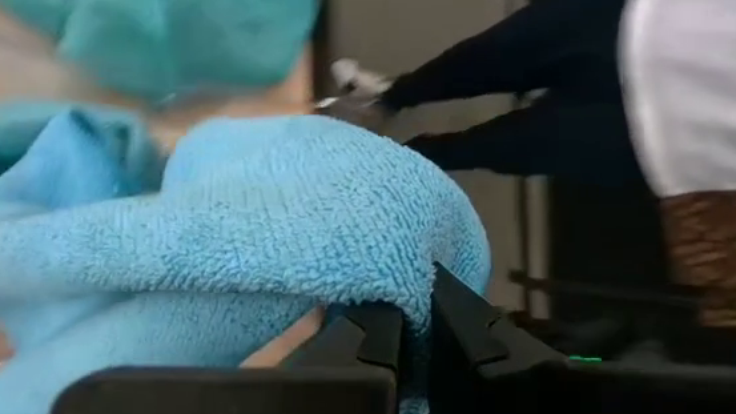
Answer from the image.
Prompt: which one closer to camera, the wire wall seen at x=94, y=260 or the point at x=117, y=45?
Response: Wire wall not found.

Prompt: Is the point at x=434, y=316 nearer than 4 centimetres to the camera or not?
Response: Nope.

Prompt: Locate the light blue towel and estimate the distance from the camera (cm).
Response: x=401, y=285, 8.3 centimetres

